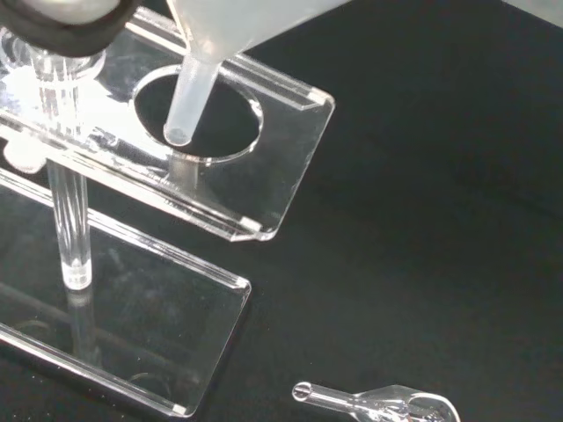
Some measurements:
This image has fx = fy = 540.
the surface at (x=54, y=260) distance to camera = 13.4 in
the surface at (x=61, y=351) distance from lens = 12.3 in
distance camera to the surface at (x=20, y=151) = 8.0 in
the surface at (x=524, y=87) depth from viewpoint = 23.2 in
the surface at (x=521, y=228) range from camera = 18.3 in
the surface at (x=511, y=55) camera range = 24.3 in
